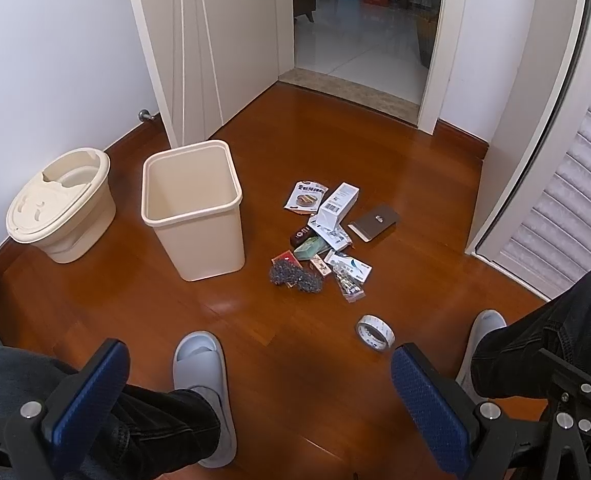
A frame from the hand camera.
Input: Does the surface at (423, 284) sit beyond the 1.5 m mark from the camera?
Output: No
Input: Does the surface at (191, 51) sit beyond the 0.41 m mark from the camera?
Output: Yes
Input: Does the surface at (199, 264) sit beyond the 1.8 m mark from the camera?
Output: No
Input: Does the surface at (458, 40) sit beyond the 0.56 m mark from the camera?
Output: Yes
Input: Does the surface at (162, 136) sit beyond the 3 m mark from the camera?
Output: No
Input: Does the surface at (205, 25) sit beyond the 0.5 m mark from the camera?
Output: Yes
